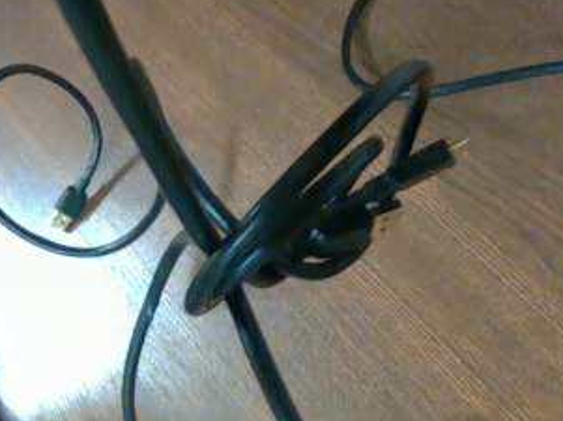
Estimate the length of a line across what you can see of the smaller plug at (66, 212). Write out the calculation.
Physical size ≈ 3.2 cm
Opposite edges: (58, 229), (78, 189)
Size in the image = sqrt((78 - 58)^2 + (229 - 189)^2) = 45 px
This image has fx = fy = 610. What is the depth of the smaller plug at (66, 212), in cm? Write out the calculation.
Depth = focal length * physical size / size in the image = 610 * 3.2 / 45 = 43.4 cm
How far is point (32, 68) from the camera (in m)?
0.482
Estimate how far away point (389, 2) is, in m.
0.379
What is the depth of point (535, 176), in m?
0.315
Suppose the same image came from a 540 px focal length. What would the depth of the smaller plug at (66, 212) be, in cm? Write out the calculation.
Depth = focal length * physical size / size in the image = 540 * 3.2 / 45 = 38.4 cm
